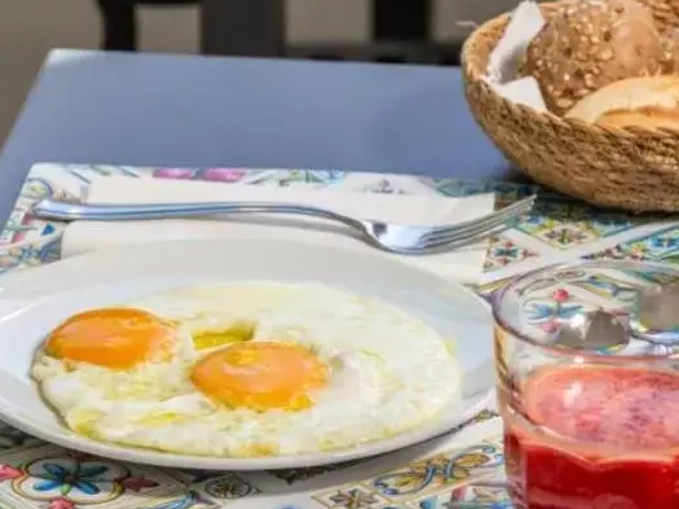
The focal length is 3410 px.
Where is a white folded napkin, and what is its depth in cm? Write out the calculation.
Position in the image: (276, 223)
Edges: (67, 227), (484, 240)
Span in pixels = sqrt((484 - 67)^2 + (240 - 227)^2) = 417 px
Real span ≈ 17.1 cm
Distance = focal length * real span / span in pixels = 3410 * 17.1 / 417 = 139.8 cm
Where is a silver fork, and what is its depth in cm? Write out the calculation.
Position in the image: (356, 227)
Edges: (32, 209), (527, 213)
Span in pixels = sqrt((527 - 32)^2 + (213 - 209)^2) = 495 px
Real span ≈ 20.1 cm
Distance = focal length * real span / span in pixels = 3410 * 20.1 / 495 = 138.5 cm
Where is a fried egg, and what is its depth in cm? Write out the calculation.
Position in the image: (247, 372)
Edges: (32, 372), (459, 372)
Span in pixels = 459 - 32 = 427 px
Real span ≈ 15.5 cm
Distance = focal length * real span / span in pixels = 3410 * 15.5 / 427 = 123.8 cm
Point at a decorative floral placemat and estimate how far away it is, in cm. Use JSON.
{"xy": [129, 500], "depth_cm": 118.9}
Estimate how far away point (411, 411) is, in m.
1.216
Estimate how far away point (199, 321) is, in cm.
128.2
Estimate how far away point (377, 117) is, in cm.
153.1
